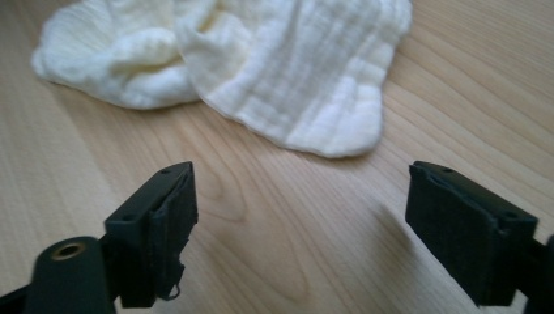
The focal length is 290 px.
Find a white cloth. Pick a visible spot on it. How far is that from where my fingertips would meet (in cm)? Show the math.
Where the fingertips would meet: at (299, 173), depth ≈ 11.2 cm
White cloth: at (285, 64), depth ≈ 12.6 cm
Ahead = object depth − fingertip depth = 12.6 − 11.2 = 1.4 cm
Right of the fingertips ≈ -0.5 cm
Down from the fingertips ≈ -4.7 cm
Straight-line distance = √(ahead² + right² + down²) = √(1.4² + (-0.5)² + (-4.7)²) = 4.9 cm
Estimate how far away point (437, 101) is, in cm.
13.3
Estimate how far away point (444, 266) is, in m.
0.074
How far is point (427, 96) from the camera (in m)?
0.135
